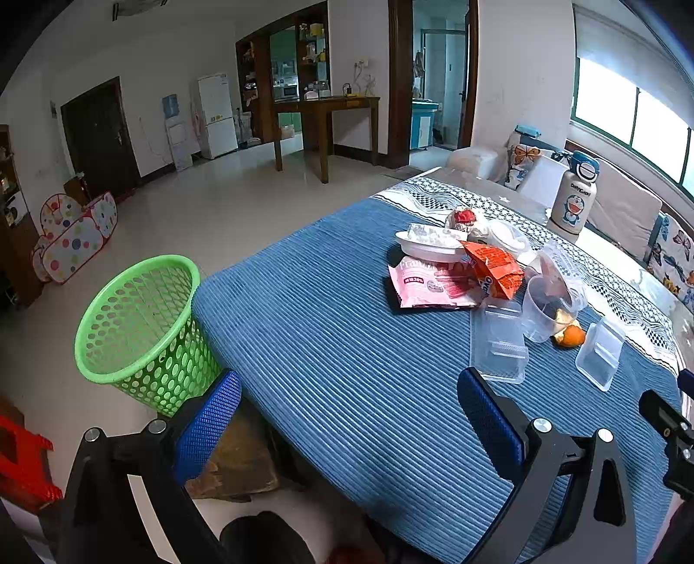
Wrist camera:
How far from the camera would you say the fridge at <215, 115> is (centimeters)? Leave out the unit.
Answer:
301.6
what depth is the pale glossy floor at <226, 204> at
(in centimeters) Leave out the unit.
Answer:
207.6
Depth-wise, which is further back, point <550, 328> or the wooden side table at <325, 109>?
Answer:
wooden side table at <325, 109>
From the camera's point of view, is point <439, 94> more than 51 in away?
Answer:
Yes
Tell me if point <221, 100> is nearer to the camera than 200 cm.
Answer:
No
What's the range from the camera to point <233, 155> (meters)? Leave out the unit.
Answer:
3.431
